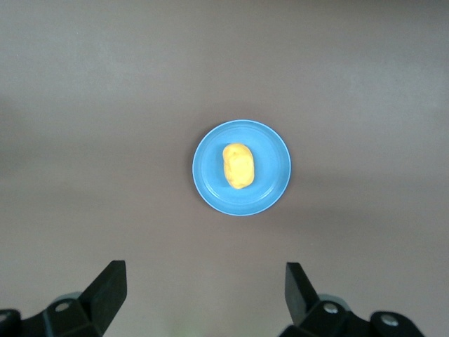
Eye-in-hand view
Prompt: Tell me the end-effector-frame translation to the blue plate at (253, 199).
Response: Right 0.07 meters, down 0.05 meters and forward 0.41 meters

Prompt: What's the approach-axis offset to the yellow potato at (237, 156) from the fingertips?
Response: 0.36 meters

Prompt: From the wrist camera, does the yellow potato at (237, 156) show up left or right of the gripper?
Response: Right

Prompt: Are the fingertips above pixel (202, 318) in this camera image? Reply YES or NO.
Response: YES

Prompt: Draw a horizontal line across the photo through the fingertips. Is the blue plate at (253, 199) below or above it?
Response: Above

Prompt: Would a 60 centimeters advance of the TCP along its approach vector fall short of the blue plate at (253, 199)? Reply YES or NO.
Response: NO

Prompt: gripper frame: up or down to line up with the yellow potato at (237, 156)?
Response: Up

